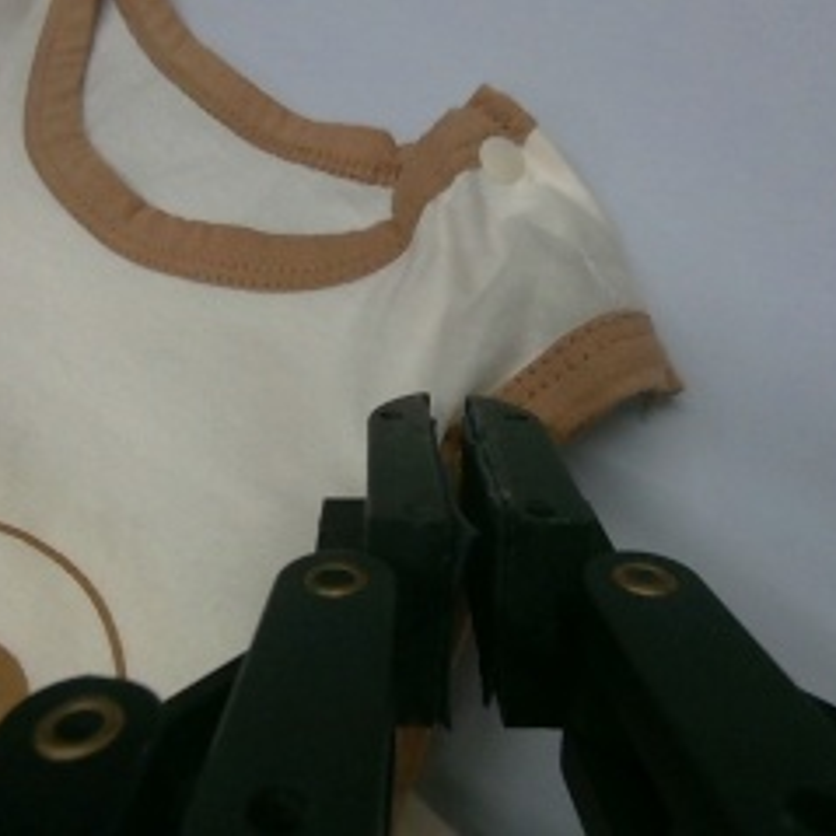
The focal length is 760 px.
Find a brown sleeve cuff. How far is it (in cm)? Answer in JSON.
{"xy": [589, 369], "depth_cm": 10.2}
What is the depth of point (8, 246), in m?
0.153
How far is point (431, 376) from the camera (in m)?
0.106
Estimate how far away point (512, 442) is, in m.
0.089
